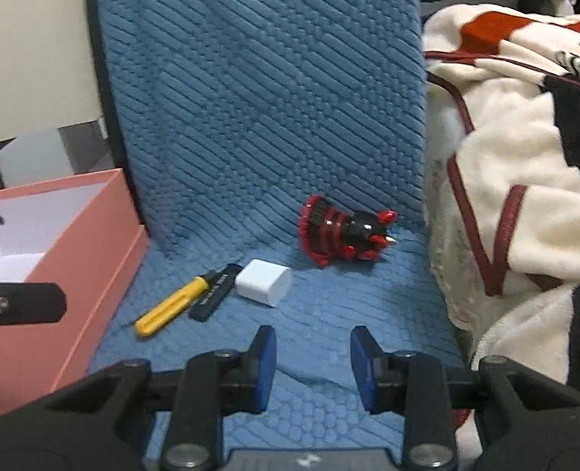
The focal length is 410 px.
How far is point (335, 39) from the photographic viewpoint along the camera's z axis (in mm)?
401

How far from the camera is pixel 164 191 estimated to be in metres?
0.501

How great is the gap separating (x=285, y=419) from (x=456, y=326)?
6.98 inches

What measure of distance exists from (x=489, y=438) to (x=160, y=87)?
1.541 feet

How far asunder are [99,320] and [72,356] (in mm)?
62

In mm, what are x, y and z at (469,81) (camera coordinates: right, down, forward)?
(217, -187, 446)

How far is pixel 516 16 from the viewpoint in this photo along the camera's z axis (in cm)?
46.8

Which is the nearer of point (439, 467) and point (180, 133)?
point (439, 467)

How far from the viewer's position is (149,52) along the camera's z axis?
0.428 metres

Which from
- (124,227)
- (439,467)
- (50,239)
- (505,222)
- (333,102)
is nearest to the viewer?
(439,467)

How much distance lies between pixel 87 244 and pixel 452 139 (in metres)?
0.412

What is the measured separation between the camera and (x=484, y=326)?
269mm

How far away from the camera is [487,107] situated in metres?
0.380

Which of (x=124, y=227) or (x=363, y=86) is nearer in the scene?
(x=363, y=86)

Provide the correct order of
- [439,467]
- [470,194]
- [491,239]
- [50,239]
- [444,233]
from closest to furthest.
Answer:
[439,467]
[491,239]
[470,194]
[444,233]
[50,239]

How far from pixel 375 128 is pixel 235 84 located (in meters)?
0.164

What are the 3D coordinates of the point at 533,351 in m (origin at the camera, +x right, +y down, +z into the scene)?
(0.122, 0.059, 0.178)

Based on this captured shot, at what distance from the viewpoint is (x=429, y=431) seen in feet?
0.204

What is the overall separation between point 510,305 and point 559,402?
18.4 cm

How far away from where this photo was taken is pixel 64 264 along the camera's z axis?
1.196ft

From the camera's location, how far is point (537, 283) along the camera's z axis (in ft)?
0.673

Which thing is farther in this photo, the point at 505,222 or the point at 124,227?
the point at 124,227

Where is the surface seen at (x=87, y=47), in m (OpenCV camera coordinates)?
(-0.257, -0.235, 0.440)
